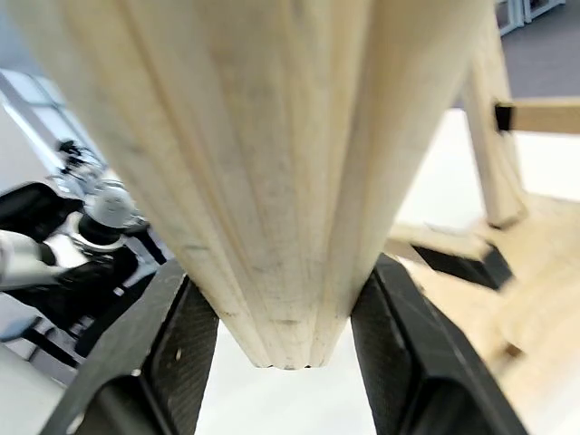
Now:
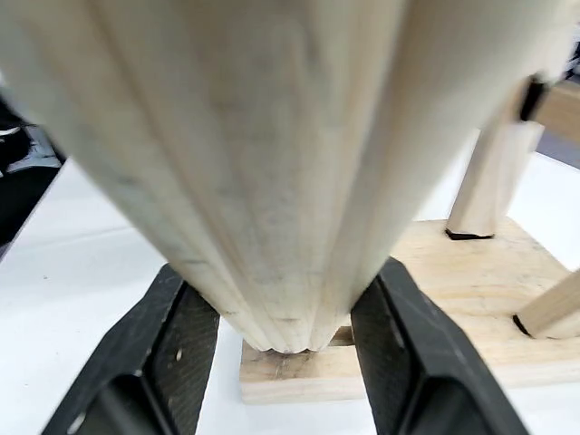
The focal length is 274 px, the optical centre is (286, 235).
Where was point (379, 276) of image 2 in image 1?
on the gripper
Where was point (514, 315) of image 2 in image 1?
out of view
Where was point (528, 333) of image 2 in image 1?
out of view
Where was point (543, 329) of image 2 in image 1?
out of view
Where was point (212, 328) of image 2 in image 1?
on the gripper
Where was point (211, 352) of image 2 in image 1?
on the gripper
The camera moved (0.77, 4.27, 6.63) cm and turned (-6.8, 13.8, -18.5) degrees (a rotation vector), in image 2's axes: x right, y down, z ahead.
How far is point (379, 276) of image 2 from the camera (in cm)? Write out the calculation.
In image 1: it moves with the camera, so can't triangulate
Depth by eye: about 6.6 cm
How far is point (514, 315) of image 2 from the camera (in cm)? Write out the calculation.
In image 1: out of view, so can't triangulate
Depth by eye: about 14.6 cm
